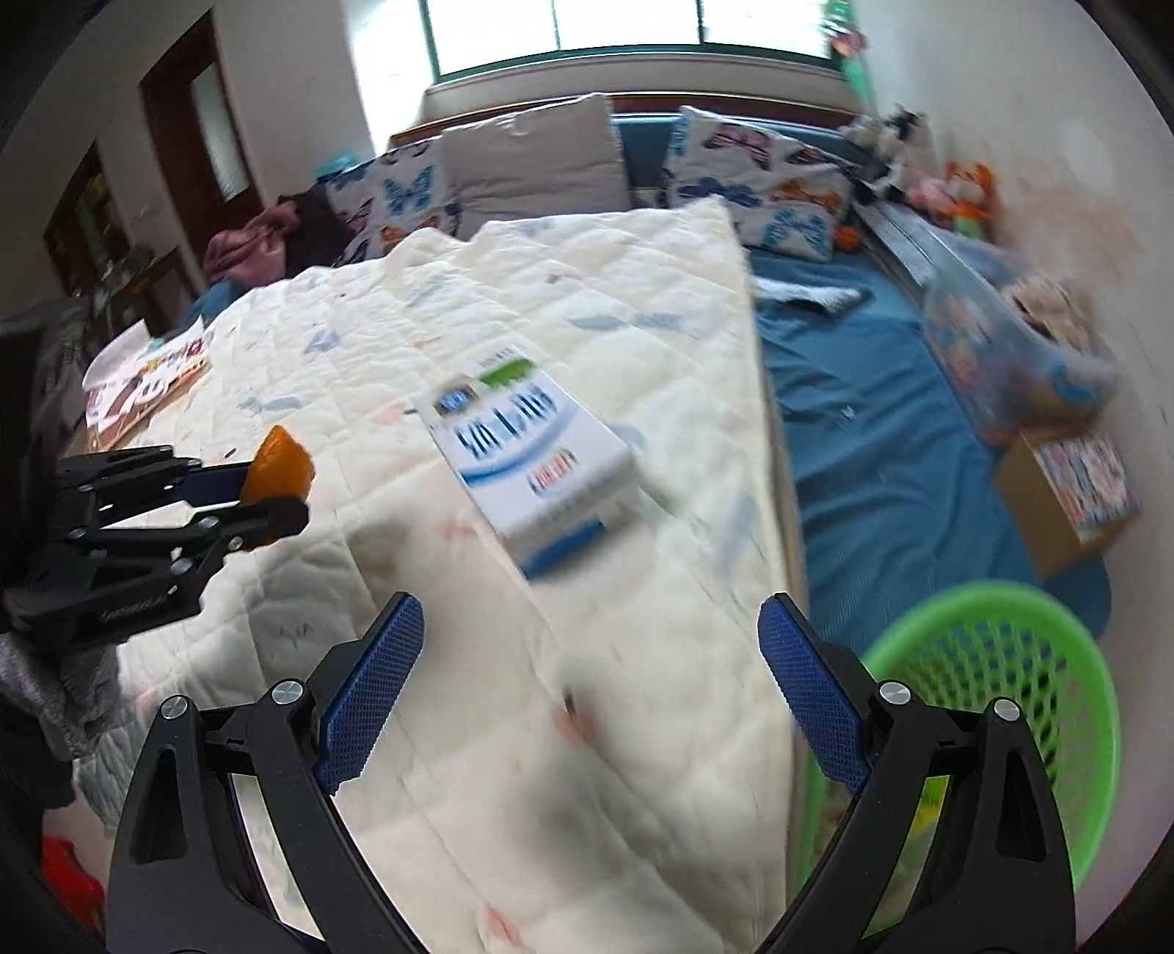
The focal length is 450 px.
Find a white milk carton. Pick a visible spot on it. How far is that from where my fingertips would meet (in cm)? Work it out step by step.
Where the fingertips would meet: pixel (594, 598), depth ≈ 12.9 cm
White milk carton: pixel (548, 472), depth ≈ 17.8 cm
Ahead = object depth − fingertip depth = 17.8 − 12.9 = 4.9 cm
Right of the fingertips ≈ -1.8 cm
Down from the fingertips ≈ -3.7 cm
Straight-line distance = √(ahead² + right² + down²) = √(4.9² + (-1.8)² + (-3.7)²) = 6.4 cm
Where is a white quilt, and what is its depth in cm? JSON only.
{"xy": [511, 823], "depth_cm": 12.9}
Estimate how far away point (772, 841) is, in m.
0.112
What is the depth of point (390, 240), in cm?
135.3
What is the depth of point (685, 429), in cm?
24.2
